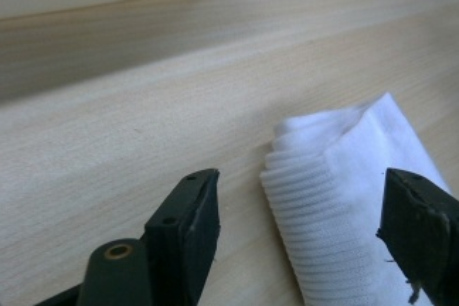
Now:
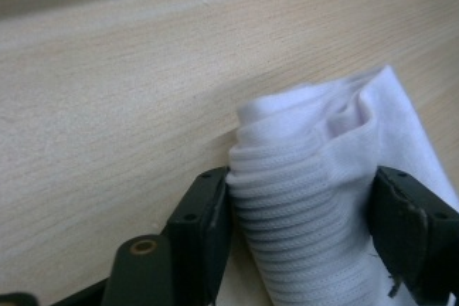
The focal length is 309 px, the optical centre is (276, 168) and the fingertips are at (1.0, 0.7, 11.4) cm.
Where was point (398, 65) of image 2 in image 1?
[402, 96]
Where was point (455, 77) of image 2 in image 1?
[451, 106]
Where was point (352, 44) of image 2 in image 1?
[365, 80]
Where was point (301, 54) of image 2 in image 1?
[327, 88]
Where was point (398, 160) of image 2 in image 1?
[404, 168]
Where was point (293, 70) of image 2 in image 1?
[322, 99]
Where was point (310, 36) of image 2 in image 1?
[334, 74]
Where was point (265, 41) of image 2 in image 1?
[301, 79]
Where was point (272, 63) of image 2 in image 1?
[306, 94]
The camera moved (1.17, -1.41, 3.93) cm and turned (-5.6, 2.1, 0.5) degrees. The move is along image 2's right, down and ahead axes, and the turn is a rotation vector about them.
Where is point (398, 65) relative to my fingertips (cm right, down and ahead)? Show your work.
Match in image 1: (402, 96)
Lens distortion: small
Without the rotation = (402, 96) rotated by (5.6, -2.1, -0.5) degrees = (392, 64)
Parallax in x = 392 − 398 = -6 px, too small to triangulate
Depth ≈ 16.7 cm
Right of the camera = (x − centre x) × depth ÷ focal length = (398 − 276) × 16.7 ÷ 309 = 6.6 cm
Down from the camera = (y − centre y) × depth ÷ focal length = (65 − 168) × 16.7 ÷ 309 = -5.6 cm
From the fingertips = (right, down, depth) − fingertips = (6.6, -5.6, 16.7) − (1.0, 0.7, 11.4) = (5.6, -6.3, 5.3) cm
Between the fingers? no
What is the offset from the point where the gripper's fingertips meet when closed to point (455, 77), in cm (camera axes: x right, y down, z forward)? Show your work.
Match in image 1: (451, 106)
Lens distortion: small
Without the rotation = (451, 106) rotated by (5.6, -2.1, -0.5) degrees = (440, 74)
Parallax in x = 440 − 455 = -15 px
Pixels from centre = 440 − 276 = 164 px
Depth = (focal length × move right − pixels from centre × move ahead) ÷ parallax = (309 × 1.17 − 164 × 3.93) ÷ (-15) = (361.53 − 644.52) ÷ (-15) = -282.99 ÷ (-15) = 18.9 cm
Right of the camera ≈ 11.1 cm
Down from the camera ≈ -5.7 cm
From the fingertips = (right, down, depth) − fingertips = (11.1, -5.7, 18.9) − (1.0, 0.7, 11.4) = (10.1, -6.4, 7.5) cm
Between the fingers? no
